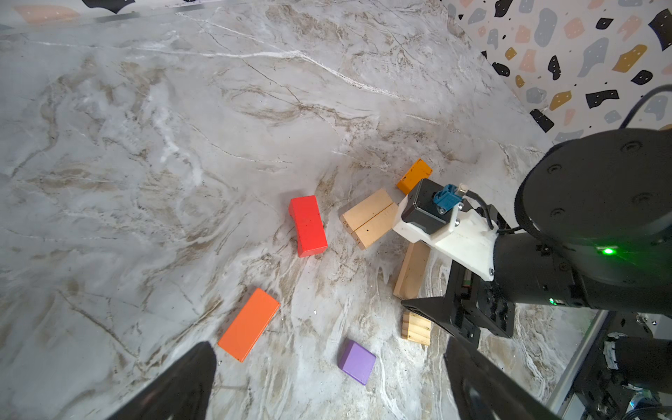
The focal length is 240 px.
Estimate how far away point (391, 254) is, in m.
0.319
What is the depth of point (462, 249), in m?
0.203
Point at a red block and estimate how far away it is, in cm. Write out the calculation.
Position in the image: (304, 210)
Edge pixels: (301, 197), (313, 254)
Apparent size = sqrt((313 - 301)^2 + (254 - 197)^2) = 58 px
True size ≈ 6.3 cm
Distance = focal length * true size / apparent size = 240 * 6.3 / 58 = 26.1 cm
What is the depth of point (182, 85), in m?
0.312
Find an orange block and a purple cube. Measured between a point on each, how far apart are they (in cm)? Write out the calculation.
Orange block: pixel (241, 336), depth ≈ 23.1 cm
Purple cube: pixel (358, 359), depth ≈ 25.3 cm
Gap in the image plane ≈ 12.0 cm
Depth gap = 25.3 - 23.1 = 2.2 cm
Distance = sqrt(gap in the image plane^2 + depth gap^2) = sqrt(12.0^2 + 2.2^2) = 12.2 cm
